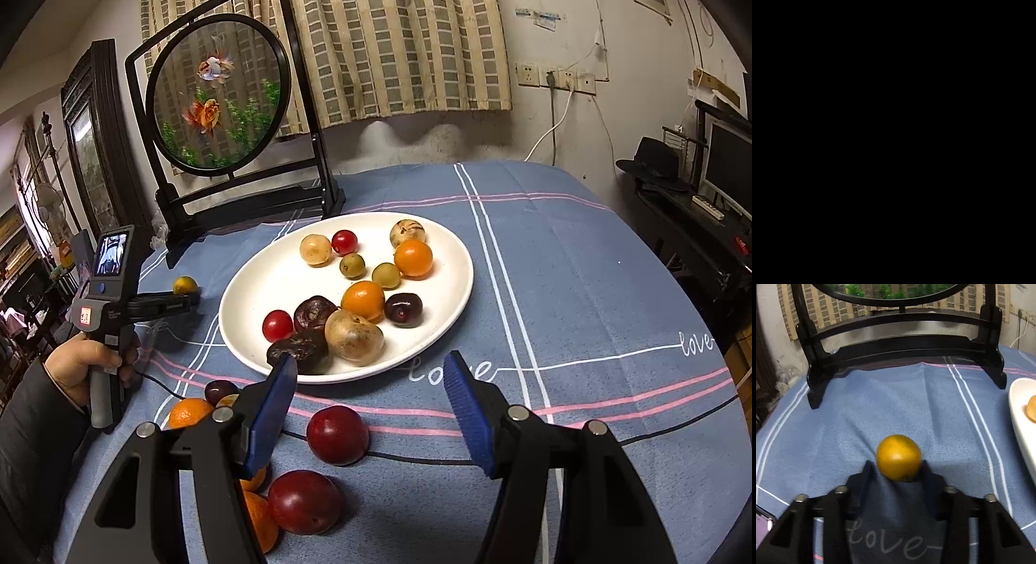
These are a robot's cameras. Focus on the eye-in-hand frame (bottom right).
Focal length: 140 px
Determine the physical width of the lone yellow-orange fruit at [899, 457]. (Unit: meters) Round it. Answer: 0.04 m.
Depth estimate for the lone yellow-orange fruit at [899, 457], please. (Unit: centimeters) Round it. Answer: 10 cm.
